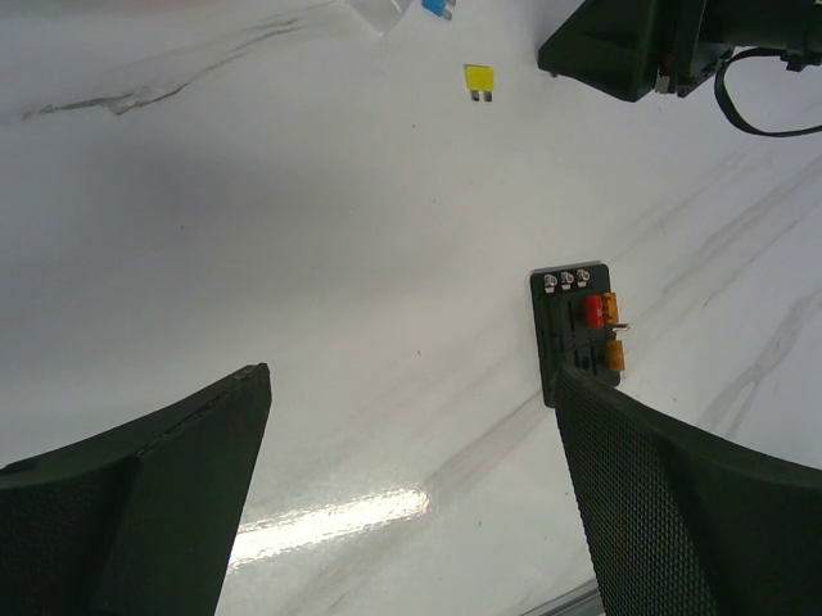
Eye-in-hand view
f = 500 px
the red fuse near (595,320) left/right of gripper:
right
the red fuse near (595,320) forward offset from the gripper tips along the tool axis:
4 in
the yellow fuse near (478,76) lateral offset from the jaws:
right by 2 in
forward gap from the gripper tips along the tool axis to the yellow fuse near (478,76):
8 in
